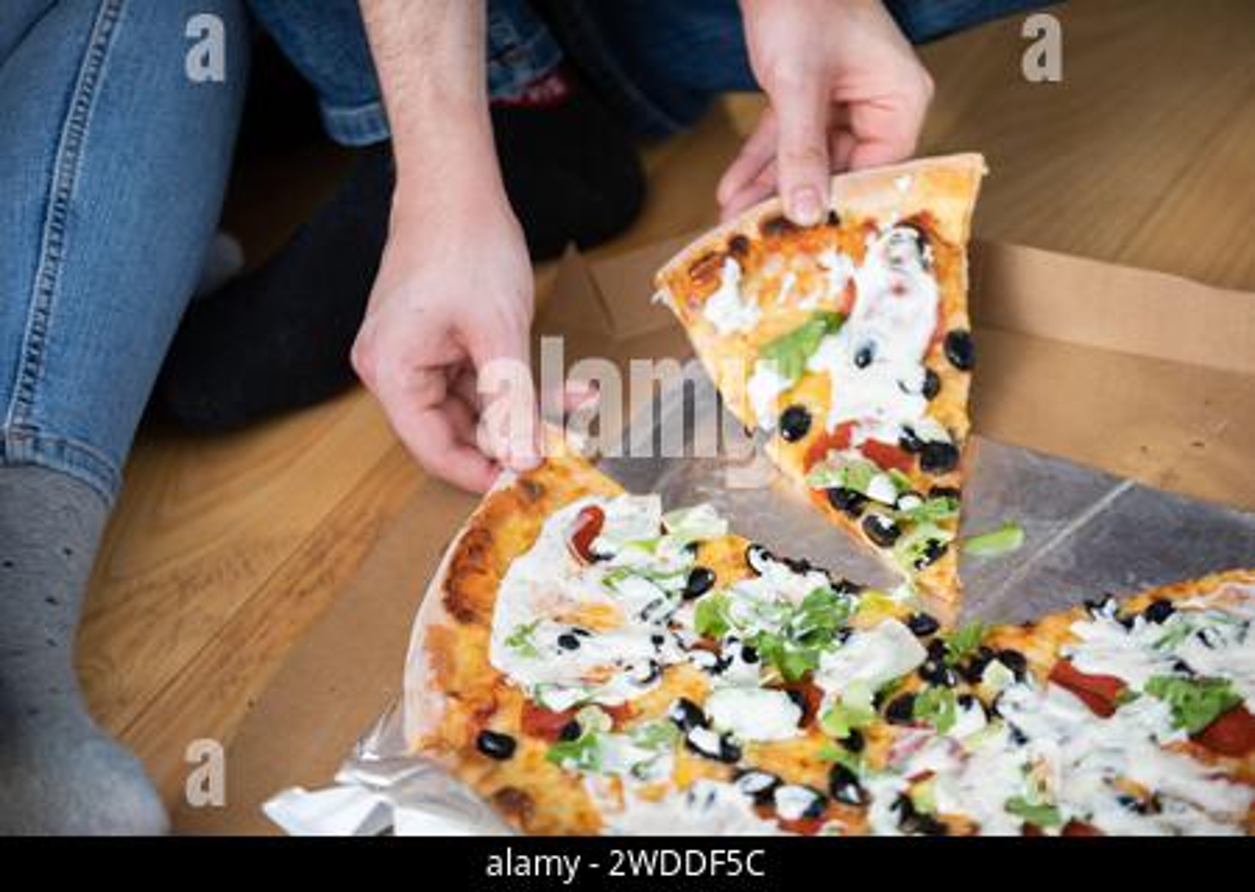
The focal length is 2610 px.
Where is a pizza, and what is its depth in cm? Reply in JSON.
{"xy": [852, 349], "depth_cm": 91.0}
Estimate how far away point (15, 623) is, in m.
0.826
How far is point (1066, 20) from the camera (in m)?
1.192
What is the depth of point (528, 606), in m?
0.835
